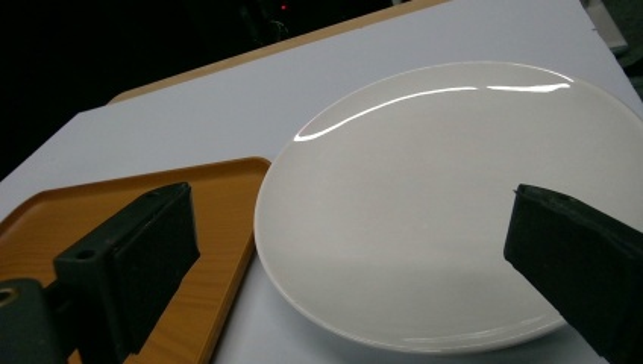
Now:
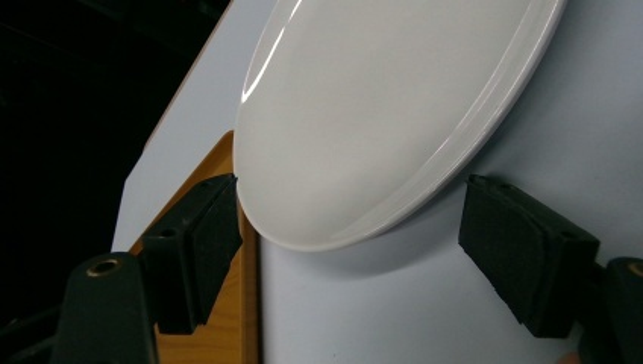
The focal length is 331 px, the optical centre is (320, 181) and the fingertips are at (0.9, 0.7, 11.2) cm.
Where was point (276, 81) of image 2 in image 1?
[337, 143]
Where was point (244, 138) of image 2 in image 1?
[282, 170]
